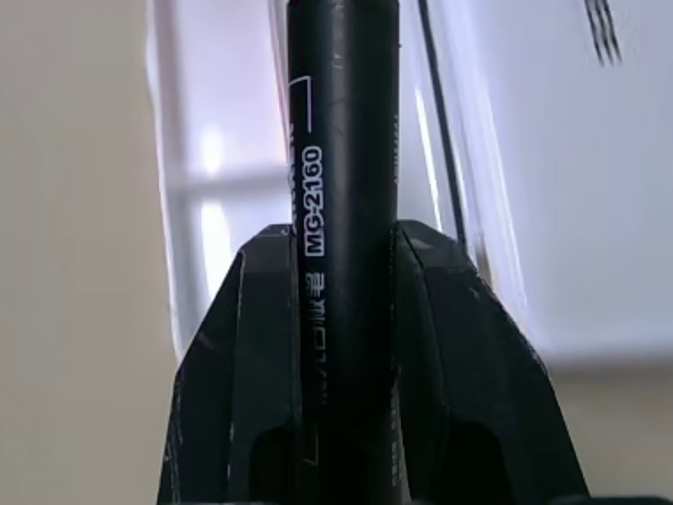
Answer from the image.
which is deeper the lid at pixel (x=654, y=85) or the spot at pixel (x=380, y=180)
The lid at pixel (x=654, y=85), I'd say.
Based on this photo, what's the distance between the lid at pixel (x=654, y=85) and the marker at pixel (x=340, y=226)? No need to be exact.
About 8 centimeters apart.
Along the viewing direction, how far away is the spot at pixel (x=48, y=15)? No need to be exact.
The camera is 21 centimeters from the spot at pixel (x=48, y=15).
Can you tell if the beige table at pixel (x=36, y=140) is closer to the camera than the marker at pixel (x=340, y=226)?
no
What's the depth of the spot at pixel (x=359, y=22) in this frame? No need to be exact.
I'd say 12 centimeters.
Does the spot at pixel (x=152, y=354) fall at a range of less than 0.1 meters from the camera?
no
